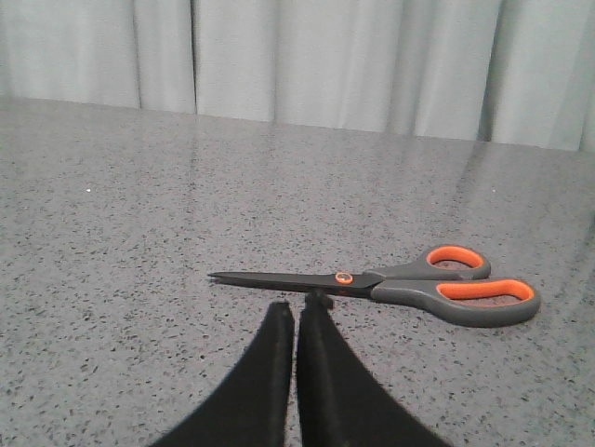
depth reading for the scissors seen at (390, 285) (m): 0.28
pixel (424, 329) distance to camera (m): 0.26
pixel (401, 385) depth estimate (m): 0.22
depth at pixel (219, 82) (m): 0.59
pixel (270, 129) observed depth (m): 0.59
spatial distance pixel (219, 82) to the scissors seen at (390, 285) (m): 0.41
shallower of pixel (365, 185) and pixel (273, 208): pixel (273, 208)
